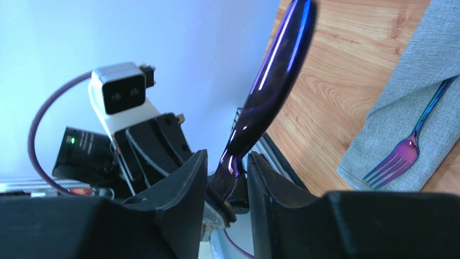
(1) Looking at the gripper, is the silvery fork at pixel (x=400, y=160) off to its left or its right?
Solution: right
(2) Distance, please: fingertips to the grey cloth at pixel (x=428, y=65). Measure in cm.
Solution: 23.4 cm
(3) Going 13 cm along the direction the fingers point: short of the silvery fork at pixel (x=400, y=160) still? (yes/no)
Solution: no
